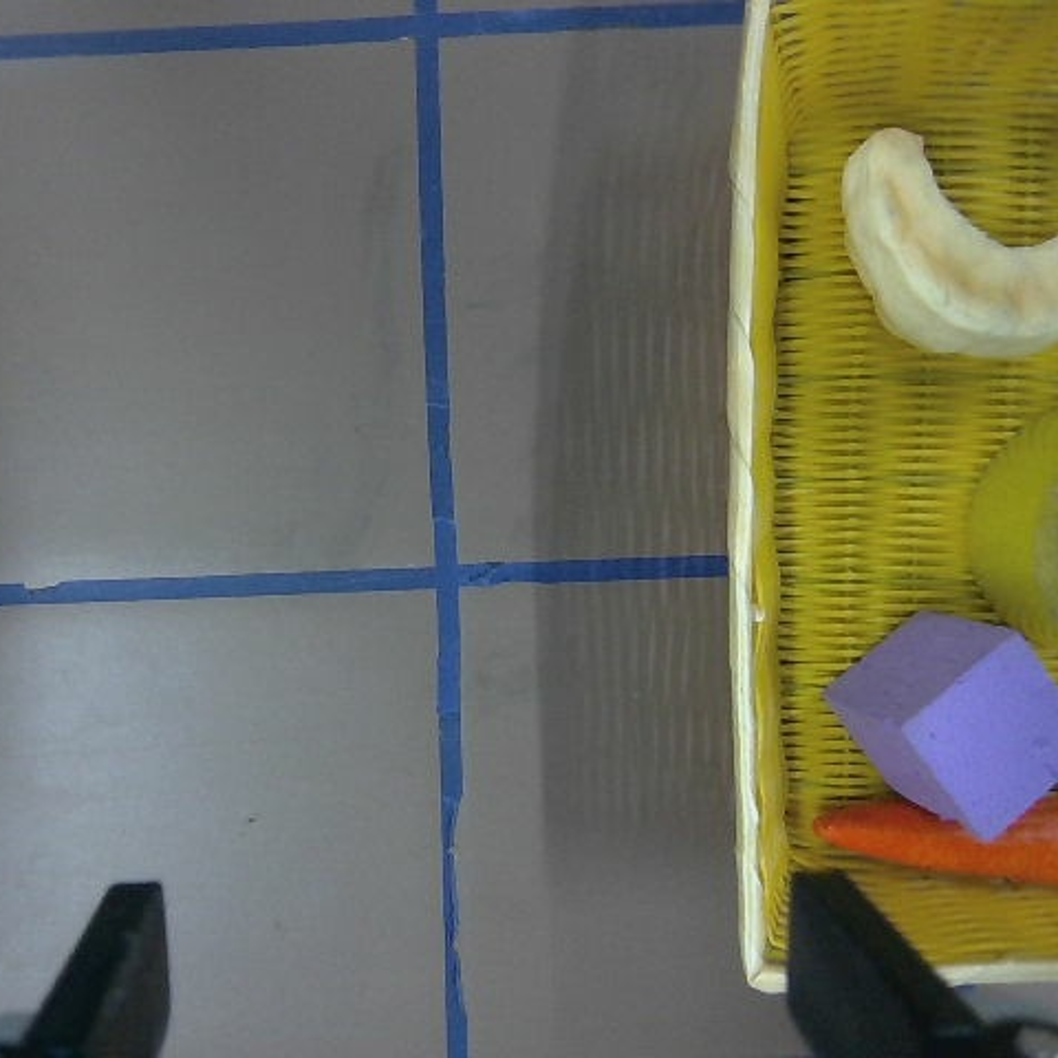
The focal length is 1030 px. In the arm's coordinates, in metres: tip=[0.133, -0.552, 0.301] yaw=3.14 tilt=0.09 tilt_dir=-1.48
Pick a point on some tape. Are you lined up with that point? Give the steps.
Tape: pixel (1039, 483)
Where the gripper would land: (430, 639)
Offset right in the image ≈ 0.242 m
Offset up in the image ≈ 0.063 m
Image right, in the arm's axes = (cos(yaw), sin(yaw)) = (cos(3.14), sin(3.14)) = (-1.000, 0.002)
Image up, in the arm's axes = (-sin(yaw), cos(yaw)) = (-0.002, -1.000)
Move = offset right · image right + offset up · image up = 0.242 · (-1.000, 0.002) + 0.063 · (-0.002, -1.000) = (-0.242, -0.063) m
New position = tip + move = (0.133, -0.552) + (-0.242, -0.063) = (-0.109, -0.615) m
Length of the move = √((-0.242)² + (-0.063)²) = 0.250 m
Lined up (within 0.02 m)? 0.250 ≥ 0.02, so no
